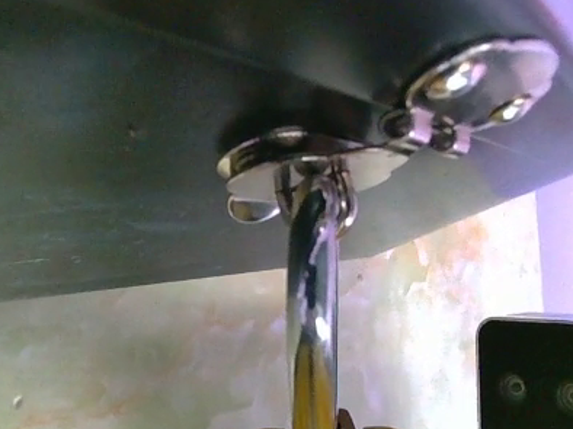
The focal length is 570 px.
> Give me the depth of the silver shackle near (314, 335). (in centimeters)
Roughly 6.9cm from the viewpoint.
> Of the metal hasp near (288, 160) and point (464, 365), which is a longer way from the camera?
I'd go with point (464, 365).
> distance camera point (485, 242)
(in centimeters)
I'd estimate 41.1cm.
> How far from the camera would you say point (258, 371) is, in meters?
It's 0.198m away.
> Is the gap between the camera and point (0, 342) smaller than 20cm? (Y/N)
Y.
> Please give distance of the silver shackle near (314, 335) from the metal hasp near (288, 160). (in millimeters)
It comes to 22mm.
